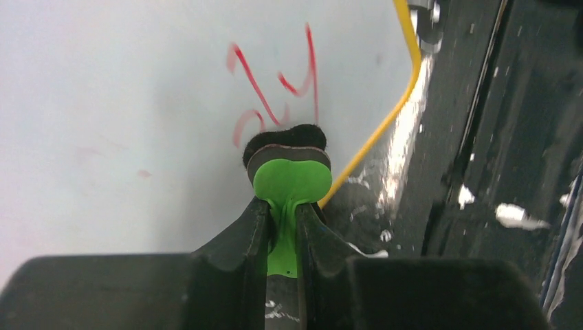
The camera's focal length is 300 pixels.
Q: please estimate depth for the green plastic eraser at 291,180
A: roughly 12.3 cm
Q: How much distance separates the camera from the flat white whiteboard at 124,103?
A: roughly 21.7 cm
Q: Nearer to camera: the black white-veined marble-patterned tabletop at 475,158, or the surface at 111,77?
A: the black white-veined marble-patterned tabletop at 475,158
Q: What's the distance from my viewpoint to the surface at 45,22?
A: roughly 22.5 cm
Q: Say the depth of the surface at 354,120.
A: roughly 19.3 cm
